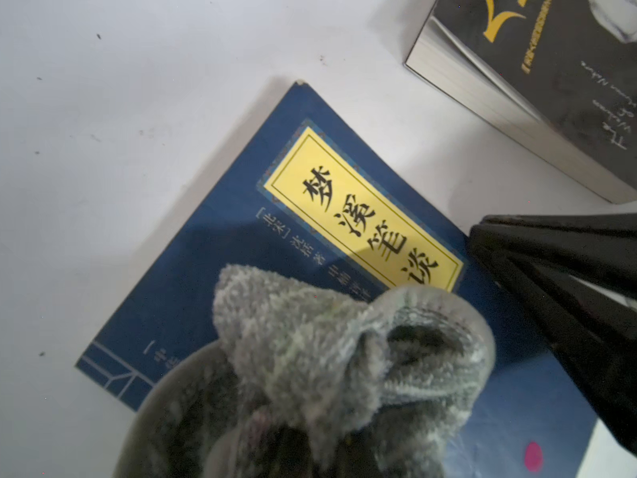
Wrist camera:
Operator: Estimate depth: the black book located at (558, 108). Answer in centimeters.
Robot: 13 centimeters from the camera.
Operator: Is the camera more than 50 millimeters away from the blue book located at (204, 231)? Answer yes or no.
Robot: Yes.
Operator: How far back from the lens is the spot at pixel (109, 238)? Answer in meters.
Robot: Around 0.11 meters.
